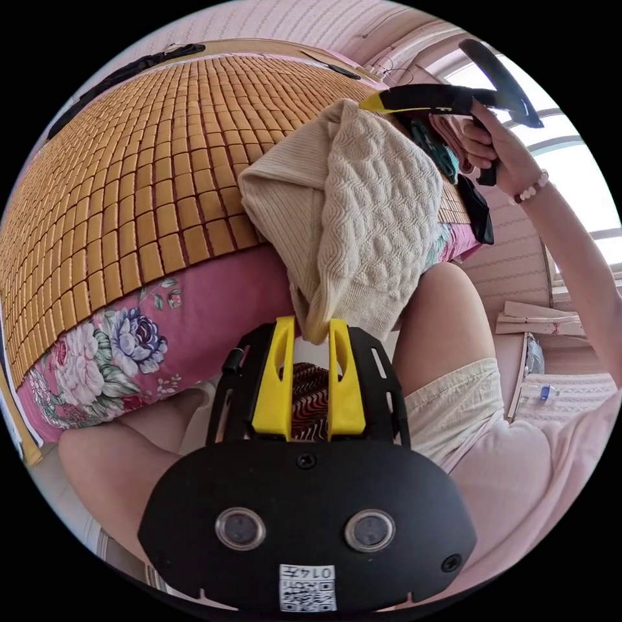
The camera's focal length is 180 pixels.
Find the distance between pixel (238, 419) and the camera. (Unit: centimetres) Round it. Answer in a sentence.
Relative to the camera, pixel (238, 419) sits at a depth of 6 centimetres.

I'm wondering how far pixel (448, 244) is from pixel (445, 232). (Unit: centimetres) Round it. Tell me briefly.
Straight-line distance, pixel (445, 232) to pixel (448, 244): 3 centimetres.

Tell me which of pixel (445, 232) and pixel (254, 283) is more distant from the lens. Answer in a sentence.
Comparing pixel (445, 232) with pixel (254, 283), the object at greater depth is pixel (445, 232).

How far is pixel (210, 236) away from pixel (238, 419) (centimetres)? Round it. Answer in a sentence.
A straight line from pixel (210, 236) to pixel (238, 419) would be 19 centimetres long.

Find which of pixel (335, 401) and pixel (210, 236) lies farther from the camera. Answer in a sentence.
Between pixel (335, 401) and pixel (210, 236), the greater distance from the camera belongs to pixel (210, 236).

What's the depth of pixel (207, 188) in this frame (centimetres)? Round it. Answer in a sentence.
Seen from the camera, pixel (207, 188) lies at a depth of 17 centimetres.

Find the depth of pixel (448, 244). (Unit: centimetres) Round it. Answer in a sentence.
From the viewpoint of this photo, pixel (448, 244) is 41 centimetres away.

